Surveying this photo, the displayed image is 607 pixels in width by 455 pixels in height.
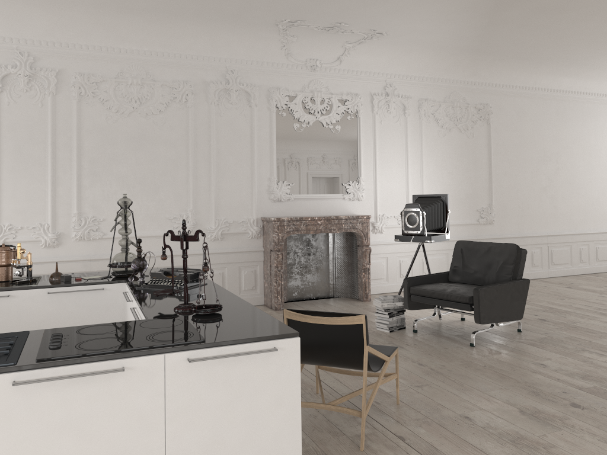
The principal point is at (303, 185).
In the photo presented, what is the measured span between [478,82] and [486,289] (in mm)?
4936

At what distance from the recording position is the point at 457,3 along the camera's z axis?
6335 mm

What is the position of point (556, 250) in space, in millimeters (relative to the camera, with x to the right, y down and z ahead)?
(4632, 1197, 9601)

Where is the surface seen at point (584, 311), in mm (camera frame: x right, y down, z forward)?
(3573, 1605, 6656)

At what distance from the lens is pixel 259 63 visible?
748cm

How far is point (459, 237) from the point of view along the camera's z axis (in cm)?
878

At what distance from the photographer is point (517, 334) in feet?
18.4

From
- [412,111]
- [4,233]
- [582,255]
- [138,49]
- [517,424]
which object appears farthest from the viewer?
[582,255]

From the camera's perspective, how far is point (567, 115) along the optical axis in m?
9.86

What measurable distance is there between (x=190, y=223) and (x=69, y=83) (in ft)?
7.62

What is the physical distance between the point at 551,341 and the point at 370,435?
294cm

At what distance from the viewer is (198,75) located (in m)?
7.16

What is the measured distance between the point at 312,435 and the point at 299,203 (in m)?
4.60

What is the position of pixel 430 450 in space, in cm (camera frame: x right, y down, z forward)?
(74, 154, 304)

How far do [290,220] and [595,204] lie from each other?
6509mm

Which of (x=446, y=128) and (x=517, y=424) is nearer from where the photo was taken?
(x=517, y=424)

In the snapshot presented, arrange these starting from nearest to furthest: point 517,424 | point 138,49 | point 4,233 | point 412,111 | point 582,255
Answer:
point 517,424, point 4,233, point 138,49, point 412,111, point 582,255

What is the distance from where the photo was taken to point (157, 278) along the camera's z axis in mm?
3620

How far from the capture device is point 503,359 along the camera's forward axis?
15.5ft

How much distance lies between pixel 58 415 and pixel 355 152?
6.54m

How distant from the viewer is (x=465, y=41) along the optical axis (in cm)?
784

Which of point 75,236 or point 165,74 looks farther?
point 165,74

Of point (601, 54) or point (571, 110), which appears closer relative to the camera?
point (601, 54)
